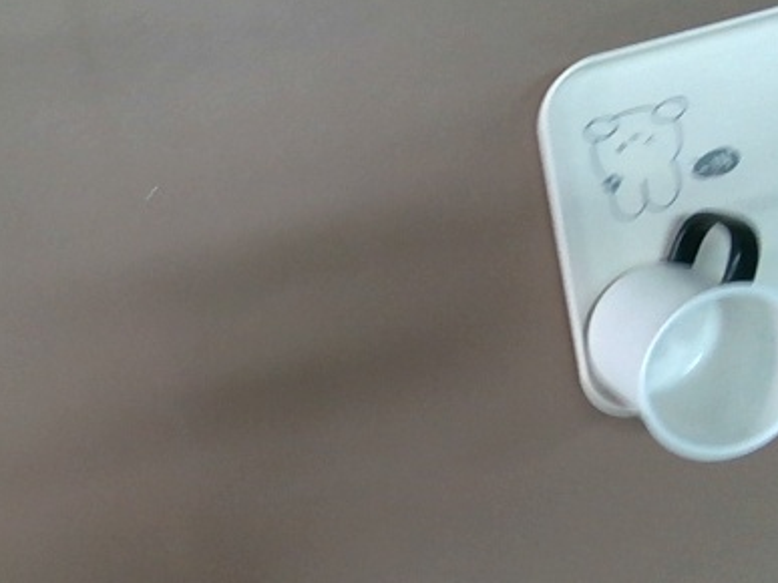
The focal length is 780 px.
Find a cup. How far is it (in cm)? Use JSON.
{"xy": [712, 360], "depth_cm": 48.4}
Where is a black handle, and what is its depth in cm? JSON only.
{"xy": [744, 244], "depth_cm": 40.3}
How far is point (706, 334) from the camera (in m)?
0.488
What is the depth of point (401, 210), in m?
0.459
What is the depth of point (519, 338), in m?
0.483
